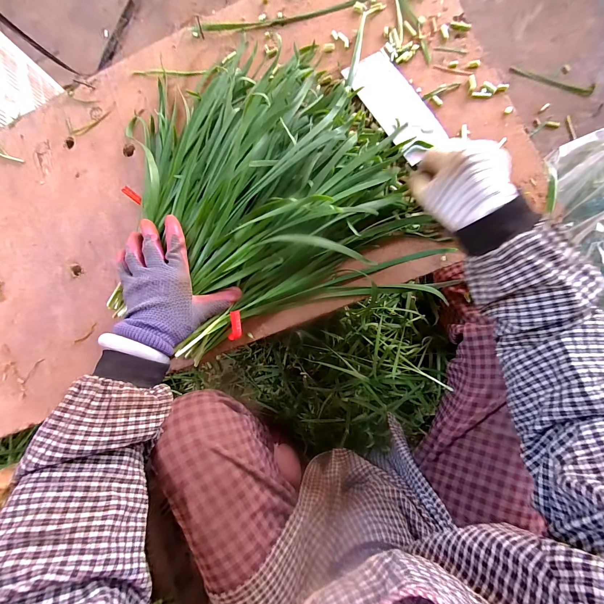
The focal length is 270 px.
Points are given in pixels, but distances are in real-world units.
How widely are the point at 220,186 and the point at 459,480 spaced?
19.98 inches

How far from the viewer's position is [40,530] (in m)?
0.208

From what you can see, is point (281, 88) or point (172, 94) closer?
point (281, 88)

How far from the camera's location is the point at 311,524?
37.1 cm

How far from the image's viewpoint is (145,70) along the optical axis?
17.43 inches

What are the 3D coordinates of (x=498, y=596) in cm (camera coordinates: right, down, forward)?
(13.9, 20.8, 19.2)

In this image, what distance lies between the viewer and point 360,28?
39.7cm

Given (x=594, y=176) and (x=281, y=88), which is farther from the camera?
(x=594, y=176)

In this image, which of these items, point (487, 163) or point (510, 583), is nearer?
point (510, 583)

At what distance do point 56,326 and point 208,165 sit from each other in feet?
1.145

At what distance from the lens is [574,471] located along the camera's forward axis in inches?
8.00

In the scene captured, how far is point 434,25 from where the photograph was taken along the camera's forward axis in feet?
1.287

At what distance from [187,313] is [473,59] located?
1.720ft

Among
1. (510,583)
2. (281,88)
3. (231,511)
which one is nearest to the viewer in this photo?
(510,583)

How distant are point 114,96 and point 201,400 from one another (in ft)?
1.665

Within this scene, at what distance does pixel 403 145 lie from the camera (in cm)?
36.2

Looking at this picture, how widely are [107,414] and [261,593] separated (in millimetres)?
264

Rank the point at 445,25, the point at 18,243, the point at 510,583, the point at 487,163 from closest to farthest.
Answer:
the point at 510,583
the point at 487,163
the point at 445,25
the point at 18,243

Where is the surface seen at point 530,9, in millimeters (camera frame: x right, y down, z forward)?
(646, -825, 765)

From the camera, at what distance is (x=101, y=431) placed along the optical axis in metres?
0.243

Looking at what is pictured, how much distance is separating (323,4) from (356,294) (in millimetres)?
452

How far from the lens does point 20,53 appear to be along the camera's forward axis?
0.698m

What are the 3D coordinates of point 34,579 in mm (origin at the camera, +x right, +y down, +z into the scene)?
(-188, 195, 190)
